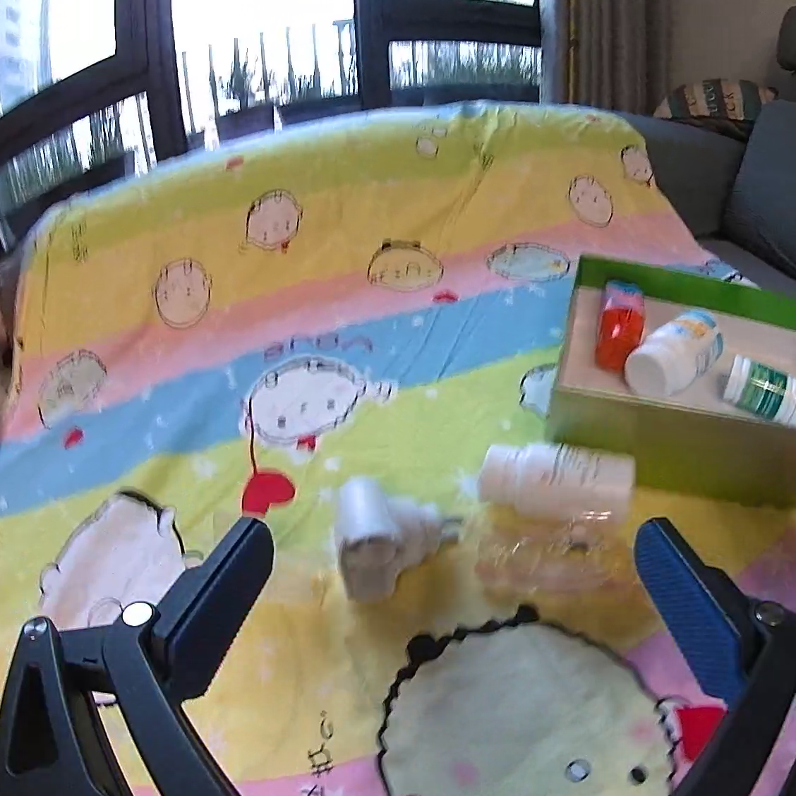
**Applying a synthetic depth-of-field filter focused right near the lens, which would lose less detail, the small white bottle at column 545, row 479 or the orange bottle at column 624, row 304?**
The small white bottle

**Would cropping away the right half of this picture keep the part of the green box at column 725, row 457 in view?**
No

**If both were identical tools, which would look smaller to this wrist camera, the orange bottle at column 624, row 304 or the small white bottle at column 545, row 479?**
The orange bottle

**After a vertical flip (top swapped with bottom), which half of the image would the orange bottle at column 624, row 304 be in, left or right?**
Right

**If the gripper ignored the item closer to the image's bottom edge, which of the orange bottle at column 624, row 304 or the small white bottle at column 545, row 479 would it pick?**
The orange bottle

